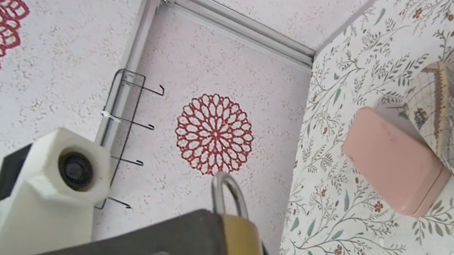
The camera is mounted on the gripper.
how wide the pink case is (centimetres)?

The span of the pink case from edge to edge is 6.6 cm.

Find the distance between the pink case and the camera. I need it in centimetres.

Looking through the camera, the pink case is about 36.1 cm away.

